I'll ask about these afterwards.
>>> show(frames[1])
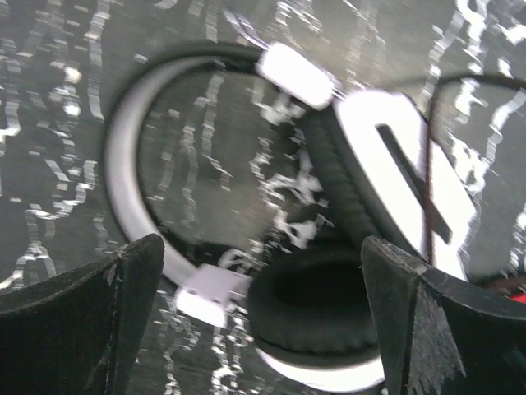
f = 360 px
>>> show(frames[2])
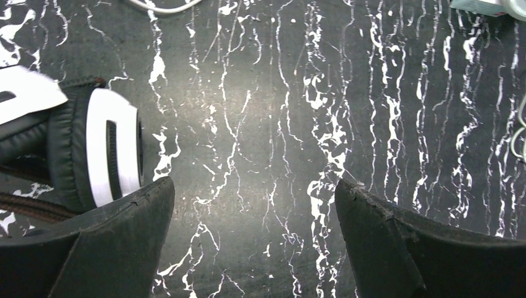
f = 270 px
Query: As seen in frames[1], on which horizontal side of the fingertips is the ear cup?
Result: right
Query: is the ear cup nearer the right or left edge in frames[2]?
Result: left
